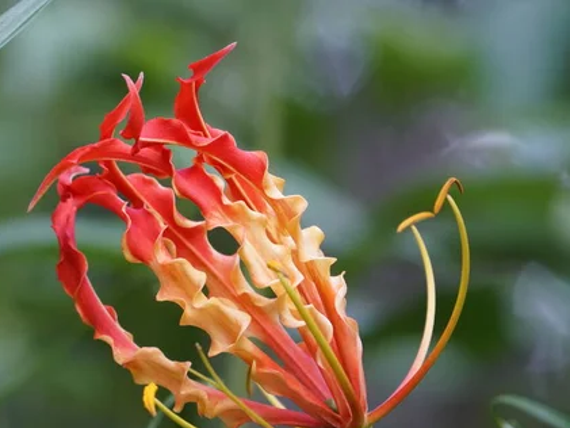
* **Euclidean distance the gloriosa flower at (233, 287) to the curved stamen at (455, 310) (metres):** 0.037
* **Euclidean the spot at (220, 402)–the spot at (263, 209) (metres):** 0.033
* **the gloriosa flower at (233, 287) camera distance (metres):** 0.295
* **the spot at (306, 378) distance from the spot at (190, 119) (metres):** 0.048
